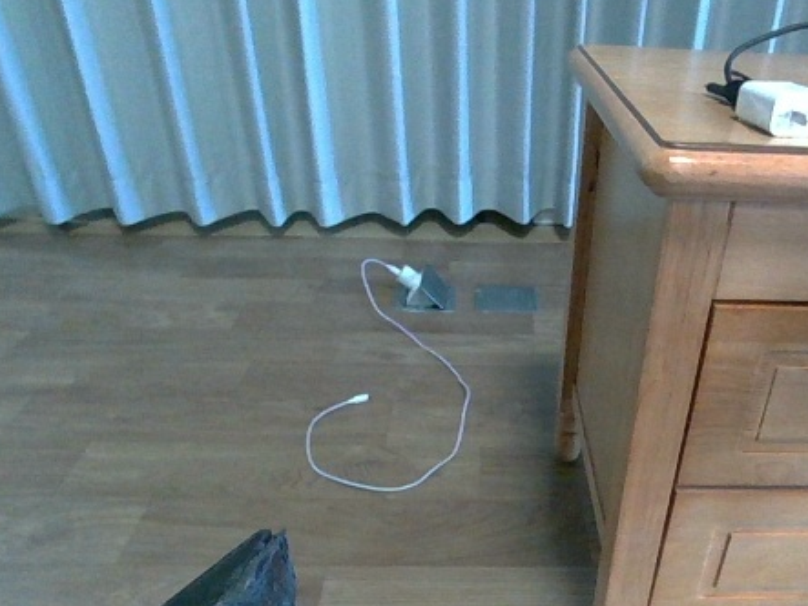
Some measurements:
Q: How far does the charger at column 777, row 108 sit from the gripper fingertips? No need to be exact.
A: 39 centimetres
Q: For alignment with the wooden nightstand at column 657, row 420, would you move the gripper left or right?
A: right
Q: Going 20 centimetres along the direction the fingers point: short of the wooden nightstand at column 657, row 420 still?
A: yes
